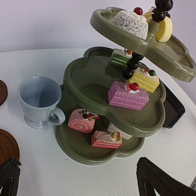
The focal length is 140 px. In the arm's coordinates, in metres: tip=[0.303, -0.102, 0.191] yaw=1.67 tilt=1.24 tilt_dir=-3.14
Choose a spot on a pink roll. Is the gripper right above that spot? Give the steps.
Pink roll: at (80, 121)
Going straight down, the gripper lands at: (52, 189)
Error right in the picture ≈ 0.044 m
Error up in the picture ≈ 0.144 m
Picture right, in the arm's axes = (cos(yaw), sin(yaw)) = (cos(1.67), sin(1.67)) = (-0.099, 0.995)
Picture up, in the arm's axes = (-sin(yaw), cos(yaw)) = (-0.995, -0.099)
Move = error right × picture right + error up × picture up = 0.044 × (-0.099, 0.995) + 0.144 × (-0.995, -0.099) = (-0.148, 0.030) m
New position = tip + move = (0.303, -0.102) + (-0.148, 0.030) = (0.155, -0.072) m
Distance to move = √((-0.148)² + 0.030²) = 0.151 m
Lined up (within 0.02 m)? 0.151 ≥ 0.02, so no
